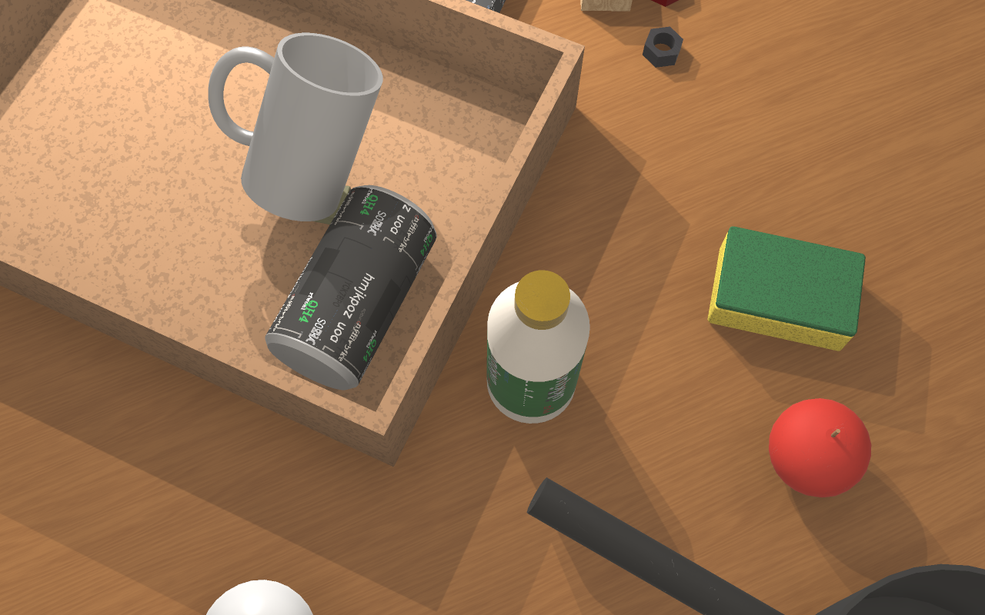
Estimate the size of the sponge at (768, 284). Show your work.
True size ≈ 9.5 cm
Endpoints: (716, 273), (859, 304)
Apparent size = sqrt((859 - 716)^2 + (304 - 273)^2) = 146 px
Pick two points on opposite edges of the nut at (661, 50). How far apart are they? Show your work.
True size ≈ 3.4 cm
Endpoints: (655, 67), (670, 26)
Apparent size = sqrt((670 - 655)^2 + (67 - 26)^2) = 44 px
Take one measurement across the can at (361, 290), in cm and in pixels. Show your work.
True size ≈ 6.4 cm
Endpoints: (309, 260), (397, 311)
Apparent size = sqrt((397 - 309)^2 + (311 - 260)^2) = 102 px
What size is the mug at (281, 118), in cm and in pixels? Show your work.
True size ≈ 11.4 cm
Endpoints: (252, 200), (312, 33)
Apparent size = sqrt((312 - 252)^2 + (200 - 33)^2) = 177 px
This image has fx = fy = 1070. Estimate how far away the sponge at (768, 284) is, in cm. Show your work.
Distance = focal length * true size / apparent size = 1070 * 9.5 / 146 = 69.6 cm
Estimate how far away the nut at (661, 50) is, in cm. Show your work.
Distance = focal length * true size / apparent size = 1070 * 3.4 / 44 = 82.7 cm
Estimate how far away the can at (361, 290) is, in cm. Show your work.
Distance = focal length * true size / apparent size = 1070 * 6.4 / 102 = 67.1 cm
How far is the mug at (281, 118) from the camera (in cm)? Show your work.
Distance = focal length * true size / apparent size = 1070 * 11.4 / 177 = 68.9 cm
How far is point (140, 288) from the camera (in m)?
0.73
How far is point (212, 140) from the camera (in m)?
0.78
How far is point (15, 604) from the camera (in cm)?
65.7
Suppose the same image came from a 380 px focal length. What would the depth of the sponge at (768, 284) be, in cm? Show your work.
Distance = focal length * true size / apparent size = 380 * 9.5 / 146 = 24.7 cm
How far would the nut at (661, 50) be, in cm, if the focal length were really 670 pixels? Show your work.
Distance = focal length * true size / apparent size = 670 * 3.4 / 44 = 51.8 cm
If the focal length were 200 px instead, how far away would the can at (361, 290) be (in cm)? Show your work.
Distance = focal length * true size / apparent size = 200 * 6.4 / 102 = 12.5 cm
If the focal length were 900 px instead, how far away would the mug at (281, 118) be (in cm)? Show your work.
Distance = focal length * true size / apparent size = 900 * 11.4 / 177 = 58.0 cm
